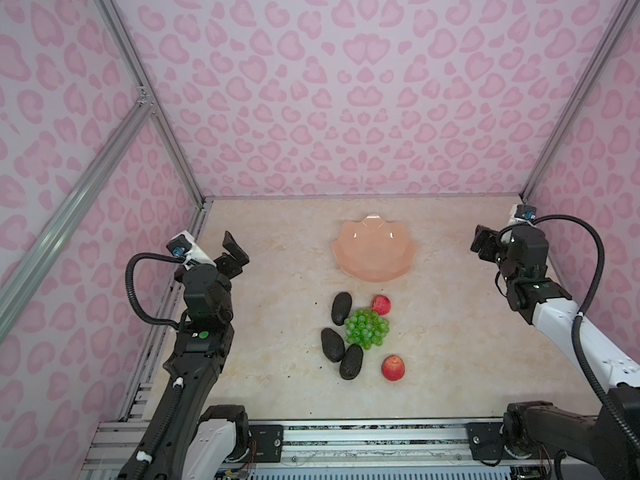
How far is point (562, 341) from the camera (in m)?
0.535
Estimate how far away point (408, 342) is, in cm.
89.7
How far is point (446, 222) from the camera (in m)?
1.171
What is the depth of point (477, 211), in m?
1.202
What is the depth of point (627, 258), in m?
0.846
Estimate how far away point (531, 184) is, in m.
1.206
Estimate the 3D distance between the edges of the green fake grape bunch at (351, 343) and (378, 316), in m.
0.098
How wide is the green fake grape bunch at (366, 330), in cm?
10.4
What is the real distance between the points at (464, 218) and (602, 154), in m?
0.413
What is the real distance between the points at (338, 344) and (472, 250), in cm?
39.5
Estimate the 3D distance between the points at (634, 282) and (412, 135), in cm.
69.4
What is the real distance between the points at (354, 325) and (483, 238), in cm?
37.5
